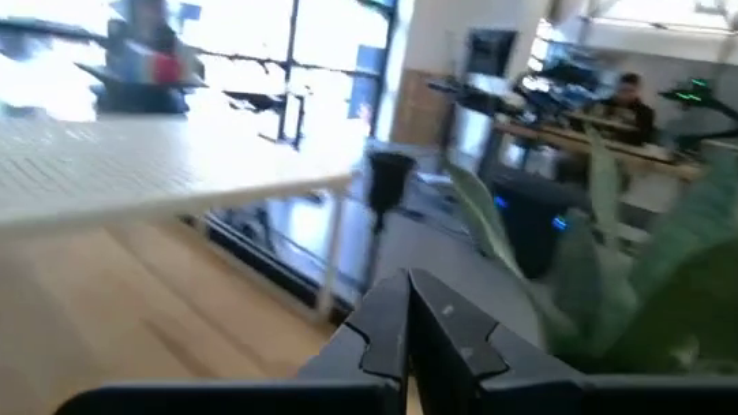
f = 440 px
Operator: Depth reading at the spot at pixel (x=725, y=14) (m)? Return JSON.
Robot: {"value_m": 3.10}
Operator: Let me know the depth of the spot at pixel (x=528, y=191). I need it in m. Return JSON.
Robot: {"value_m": 2.67}
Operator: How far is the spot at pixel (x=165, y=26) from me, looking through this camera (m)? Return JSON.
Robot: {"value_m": 2.45}
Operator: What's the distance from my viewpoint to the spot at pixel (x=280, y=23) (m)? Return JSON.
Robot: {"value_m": 4.08}
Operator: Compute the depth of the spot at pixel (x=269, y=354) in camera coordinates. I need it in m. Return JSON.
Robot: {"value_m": 0.38}
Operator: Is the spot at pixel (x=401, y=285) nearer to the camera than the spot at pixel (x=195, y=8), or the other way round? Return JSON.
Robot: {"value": "spot at pixel (x=401, y=285)"}
